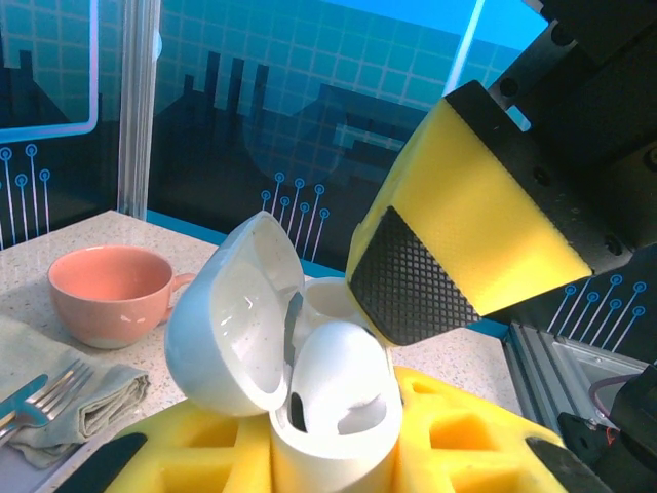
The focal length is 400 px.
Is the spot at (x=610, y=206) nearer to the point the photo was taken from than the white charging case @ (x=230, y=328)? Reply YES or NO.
NO
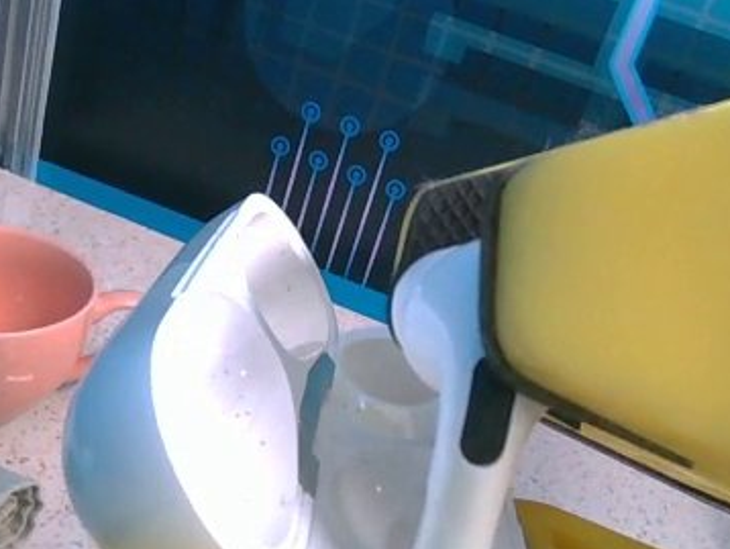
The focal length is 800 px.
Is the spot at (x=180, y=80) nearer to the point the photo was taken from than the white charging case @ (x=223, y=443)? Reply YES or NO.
NO
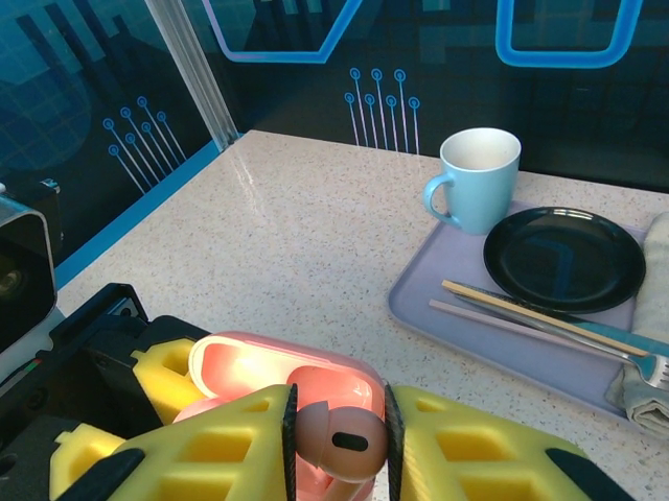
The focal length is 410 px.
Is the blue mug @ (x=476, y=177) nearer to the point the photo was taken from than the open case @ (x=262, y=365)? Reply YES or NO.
NO
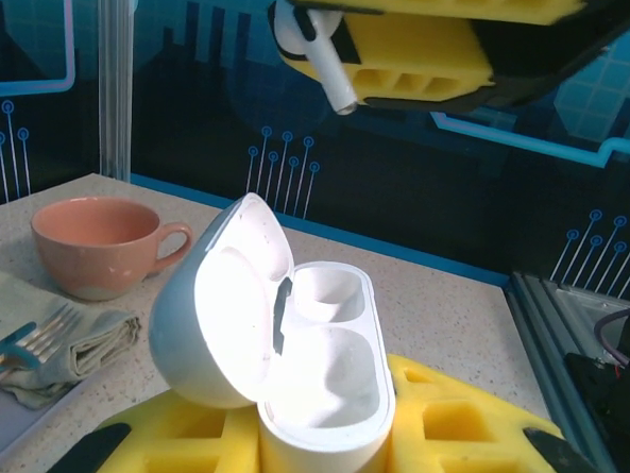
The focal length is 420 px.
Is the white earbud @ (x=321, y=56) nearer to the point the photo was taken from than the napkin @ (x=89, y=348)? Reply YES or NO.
YES
